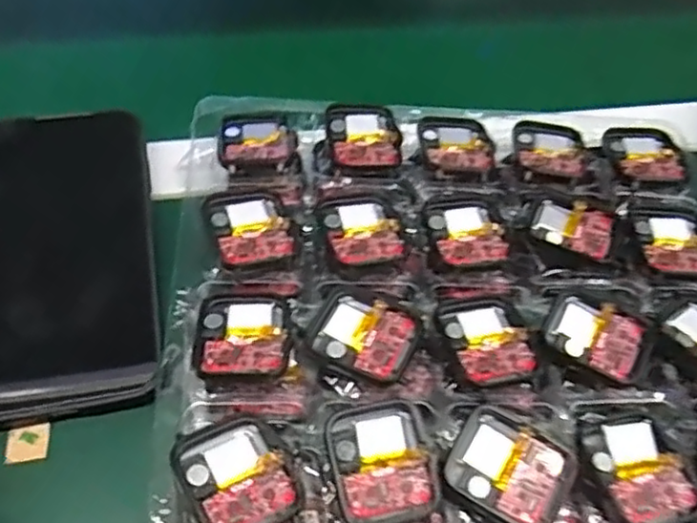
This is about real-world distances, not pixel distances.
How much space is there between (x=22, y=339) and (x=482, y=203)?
8.45 inches

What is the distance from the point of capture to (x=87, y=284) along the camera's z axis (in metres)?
0.290

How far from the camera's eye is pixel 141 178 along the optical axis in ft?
1.057

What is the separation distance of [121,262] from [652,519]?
9.36 inches

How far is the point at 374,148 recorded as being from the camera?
1.097 ft

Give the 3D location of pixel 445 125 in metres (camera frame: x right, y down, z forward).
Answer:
(0.052, -0.073, 0.351)

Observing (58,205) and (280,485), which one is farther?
(58,205)

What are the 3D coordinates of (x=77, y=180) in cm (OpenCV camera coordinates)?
(-12.9, -3.8, 31.4)

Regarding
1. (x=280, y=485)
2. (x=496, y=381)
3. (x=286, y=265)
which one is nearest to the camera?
(x=280, y=485)

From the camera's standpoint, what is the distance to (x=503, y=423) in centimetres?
25.3

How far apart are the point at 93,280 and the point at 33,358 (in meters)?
0.041

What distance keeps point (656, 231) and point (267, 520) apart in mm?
222

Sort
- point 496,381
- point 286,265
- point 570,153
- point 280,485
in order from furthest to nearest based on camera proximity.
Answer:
point 570,153, point 286,265, point 496,381, point 280,485

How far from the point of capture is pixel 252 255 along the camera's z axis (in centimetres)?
28.5

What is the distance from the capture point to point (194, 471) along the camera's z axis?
0.757 feet

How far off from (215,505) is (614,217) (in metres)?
0.224

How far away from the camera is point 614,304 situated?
28.7 cm

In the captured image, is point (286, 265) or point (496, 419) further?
point (286, 265)

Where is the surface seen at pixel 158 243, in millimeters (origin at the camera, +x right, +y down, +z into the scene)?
(-90, -8, 310)

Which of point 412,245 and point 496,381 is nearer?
point 496,381

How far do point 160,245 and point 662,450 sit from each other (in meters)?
0.231

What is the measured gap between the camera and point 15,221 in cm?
29.7

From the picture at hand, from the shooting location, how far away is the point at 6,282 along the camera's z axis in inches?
11.22
